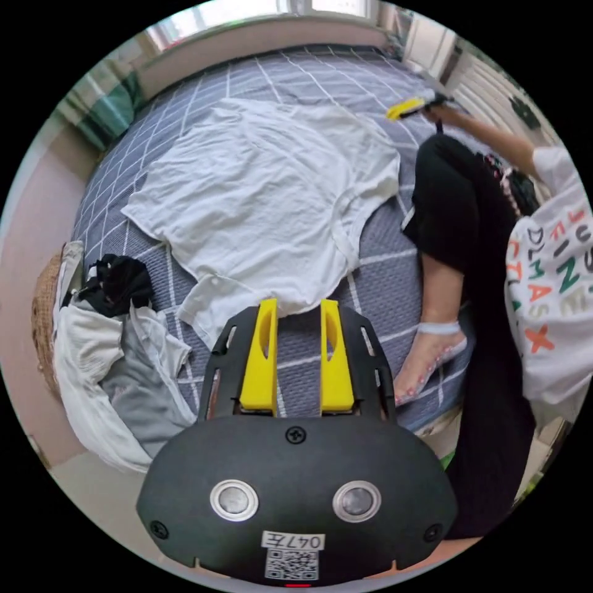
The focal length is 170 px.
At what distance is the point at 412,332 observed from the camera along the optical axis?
0.339 meters

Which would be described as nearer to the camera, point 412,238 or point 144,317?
point 144,317

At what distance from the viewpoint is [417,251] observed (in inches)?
13.69

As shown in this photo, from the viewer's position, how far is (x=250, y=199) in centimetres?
34.8

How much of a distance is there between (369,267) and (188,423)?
21.01 inches

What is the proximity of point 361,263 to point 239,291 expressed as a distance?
0.846ft

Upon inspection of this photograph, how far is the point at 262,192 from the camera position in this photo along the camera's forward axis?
1.146 feet

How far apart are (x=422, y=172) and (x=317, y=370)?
46.8 centimetres

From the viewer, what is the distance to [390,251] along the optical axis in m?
0.347

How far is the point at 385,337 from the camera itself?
337 millimetres

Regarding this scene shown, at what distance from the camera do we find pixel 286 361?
1.093ft

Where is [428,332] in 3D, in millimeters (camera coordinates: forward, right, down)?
(292, 267, 65)

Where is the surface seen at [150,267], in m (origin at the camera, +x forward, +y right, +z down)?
(0.339, -0.375, -0.084)

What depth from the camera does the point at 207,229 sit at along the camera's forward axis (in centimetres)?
34.5

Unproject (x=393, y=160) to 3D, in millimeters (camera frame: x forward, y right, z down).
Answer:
(350, 268, -395)

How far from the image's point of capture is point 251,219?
347 millimetres

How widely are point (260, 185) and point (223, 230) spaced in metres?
0.139

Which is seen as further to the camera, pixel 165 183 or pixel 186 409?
pixel 165 183

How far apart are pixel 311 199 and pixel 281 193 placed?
0.068 metres

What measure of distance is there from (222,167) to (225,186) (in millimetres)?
77

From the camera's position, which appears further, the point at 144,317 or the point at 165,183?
the point at 165,183
